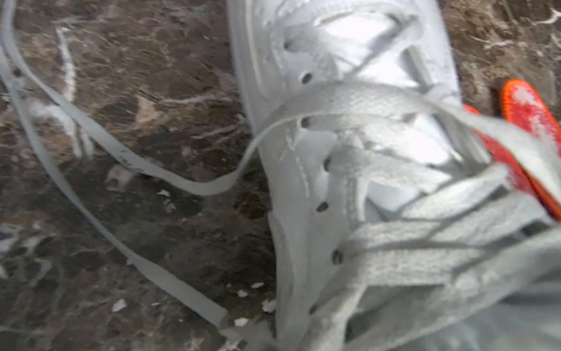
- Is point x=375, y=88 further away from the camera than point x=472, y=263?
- Yes.
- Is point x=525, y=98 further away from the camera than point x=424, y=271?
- Yes.
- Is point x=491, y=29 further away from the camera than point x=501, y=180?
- Yes.
